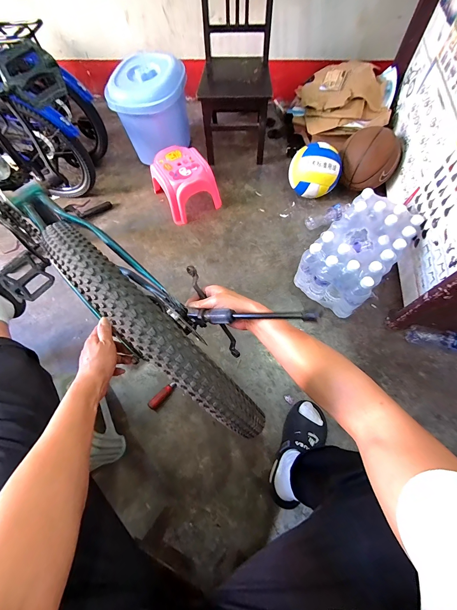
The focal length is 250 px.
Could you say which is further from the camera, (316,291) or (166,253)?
(166,253)

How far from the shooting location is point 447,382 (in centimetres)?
80.9

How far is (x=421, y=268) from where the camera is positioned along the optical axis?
2.708 ft

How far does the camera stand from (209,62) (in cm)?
108.4

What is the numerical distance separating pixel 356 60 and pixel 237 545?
191.2 centimetres

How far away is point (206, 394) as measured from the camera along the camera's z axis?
0.278 meters

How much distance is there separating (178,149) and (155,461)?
117.0cm

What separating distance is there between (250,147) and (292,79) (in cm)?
39.8

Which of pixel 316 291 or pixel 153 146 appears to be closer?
pixel 316 291

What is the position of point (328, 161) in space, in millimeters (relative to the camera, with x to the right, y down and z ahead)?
(382, -548, 972)

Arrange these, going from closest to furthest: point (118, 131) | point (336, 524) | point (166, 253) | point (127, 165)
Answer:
point (336, 524) < point (166, 253) < point (127, 165) < point (118, 131)

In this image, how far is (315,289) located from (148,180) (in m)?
0.978

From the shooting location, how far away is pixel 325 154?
100.1cm

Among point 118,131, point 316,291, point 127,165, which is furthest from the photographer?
point 118,131

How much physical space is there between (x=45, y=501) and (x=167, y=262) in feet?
2.918

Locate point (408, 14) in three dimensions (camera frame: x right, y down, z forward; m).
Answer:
(0.684, -1.103, 0.969)

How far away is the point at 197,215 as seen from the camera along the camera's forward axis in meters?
1.158

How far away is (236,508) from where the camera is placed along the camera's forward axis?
0.702 meters

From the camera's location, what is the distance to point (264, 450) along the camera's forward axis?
758 mm

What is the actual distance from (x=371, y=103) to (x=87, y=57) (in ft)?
4.794

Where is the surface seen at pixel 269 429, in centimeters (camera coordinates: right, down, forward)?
(12.7, 38.0, 77.9)

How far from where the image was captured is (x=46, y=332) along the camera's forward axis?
962mm

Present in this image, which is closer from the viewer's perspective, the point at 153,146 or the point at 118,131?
the point at 153,146
